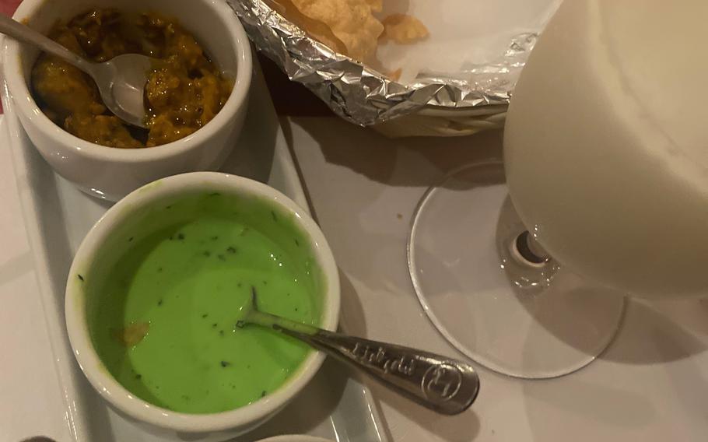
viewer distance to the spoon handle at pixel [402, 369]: 27.9 cm
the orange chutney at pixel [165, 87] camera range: 32.9 cm
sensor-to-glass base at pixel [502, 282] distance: 35.3 cm
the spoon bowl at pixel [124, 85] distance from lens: 33.4 cm
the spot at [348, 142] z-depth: 36.4 cm
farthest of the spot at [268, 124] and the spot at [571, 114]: the spot at [268, 124]
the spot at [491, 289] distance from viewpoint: 35.0 cm
